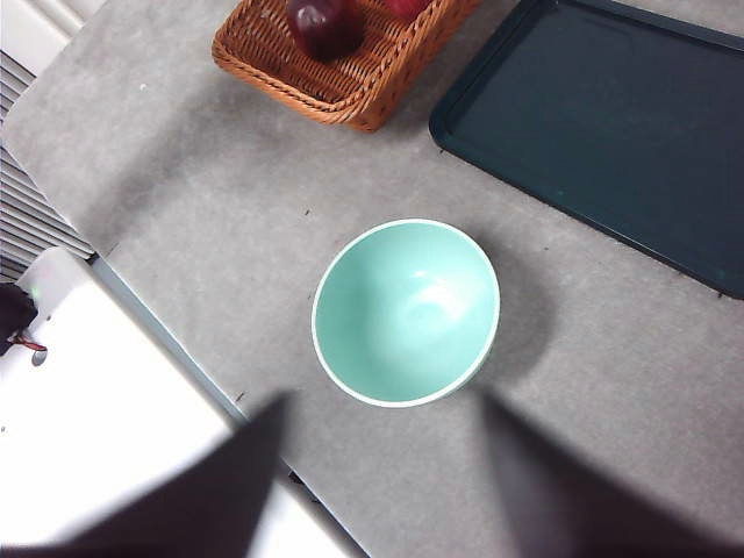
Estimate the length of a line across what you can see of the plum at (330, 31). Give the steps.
Actual size ≈ 6.3 cm
Endpoints: (291, 31), (363, 31)
Apparent size = 363 - 291 = 72 px
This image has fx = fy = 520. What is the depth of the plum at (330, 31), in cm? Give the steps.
Depth = focal length * actual size / apparent size = 520 * 6.3 / 72 = 45.5 cm
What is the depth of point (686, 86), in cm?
35.6
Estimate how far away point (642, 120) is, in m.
0.36
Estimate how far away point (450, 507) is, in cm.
31.9
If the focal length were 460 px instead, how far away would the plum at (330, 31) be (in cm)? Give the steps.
Depth = focal length * actual size / apparent size = 460 * 6.3 / 72 = 40.2 cm
